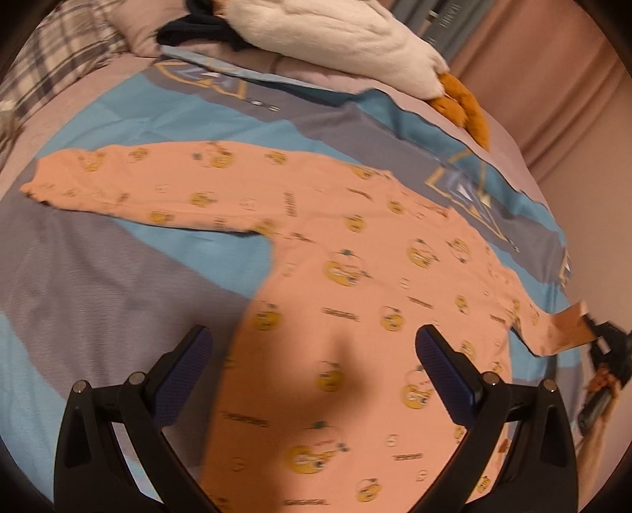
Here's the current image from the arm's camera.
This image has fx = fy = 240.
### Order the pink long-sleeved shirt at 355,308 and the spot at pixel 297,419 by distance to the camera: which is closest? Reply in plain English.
Depth-wise, of the pink long-sleeved shirt at 355,308 and the spot at pixel 297,419, the nearer is the spot at pixel 297,419.

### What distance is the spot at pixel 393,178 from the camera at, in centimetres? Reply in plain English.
From where the picture was taken, the spot at pixel 393,178 is about 33.0 centimetres away.

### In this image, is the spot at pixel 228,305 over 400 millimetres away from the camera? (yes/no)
no

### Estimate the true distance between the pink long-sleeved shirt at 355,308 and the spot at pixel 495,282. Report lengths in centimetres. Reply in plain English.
The straight-line distance between the pink long-sleeved shirt at 355,308 and the spot at pixel 495,282 is 26.5 centimetres.

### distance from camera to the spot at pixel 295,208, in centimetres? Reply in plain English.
Relative to the camera, the spot at pixel 295,208 sits at a depth of 23.9 centimetres.

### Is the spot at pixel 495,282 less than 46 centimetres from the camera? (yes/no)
yes

